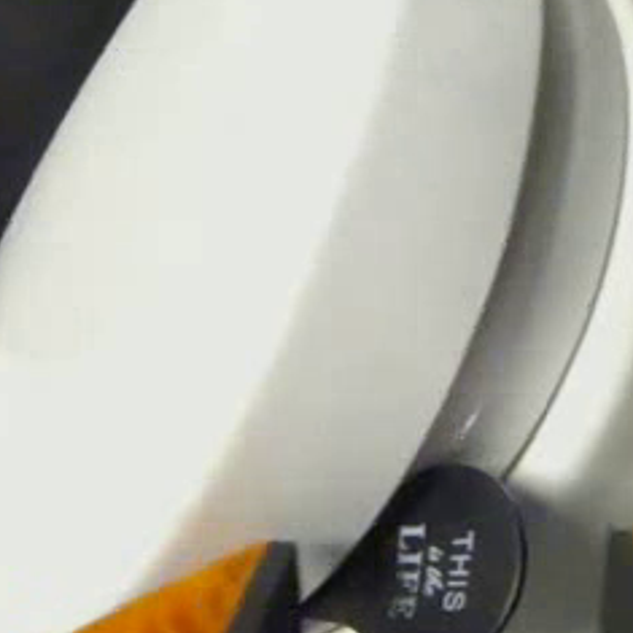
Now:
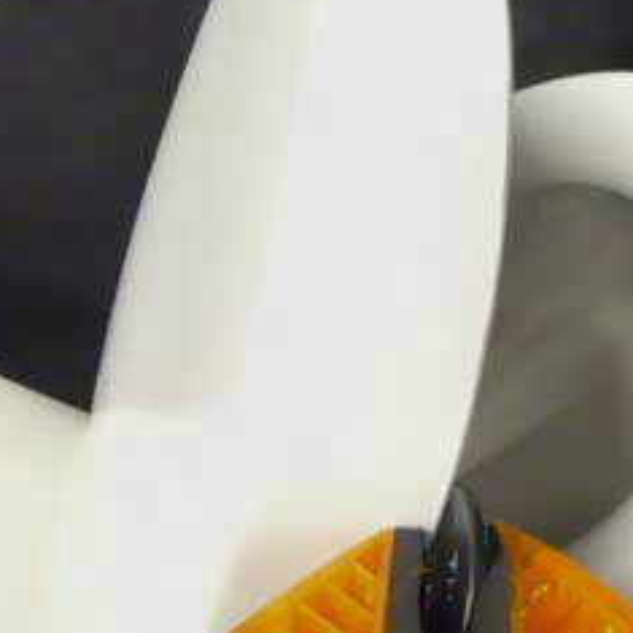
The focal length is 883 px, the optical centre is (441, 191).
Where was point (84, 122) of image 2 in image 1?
out of view
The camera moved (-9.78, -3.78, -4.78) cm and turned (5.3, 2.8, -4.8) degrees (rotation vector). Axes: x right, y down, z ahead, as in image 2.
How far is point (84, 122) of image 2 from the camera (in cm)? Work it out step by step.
Same point in image 1: out of view, so can't triangulate
Depth ≈ 72.0 cm
